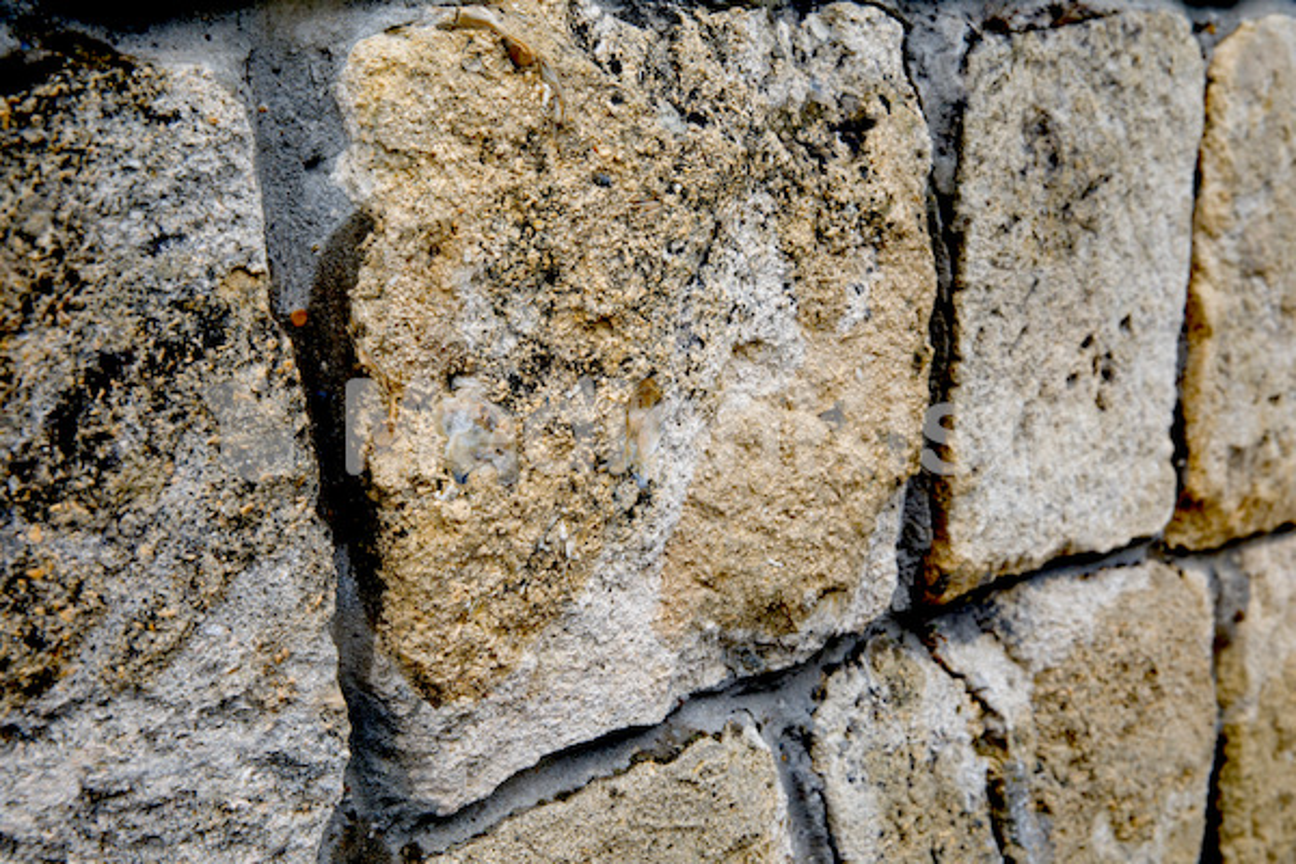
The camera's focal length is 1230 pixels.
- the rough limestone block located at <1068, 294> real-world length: 200 mm.
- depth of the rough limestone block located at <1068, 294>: 444 mm.
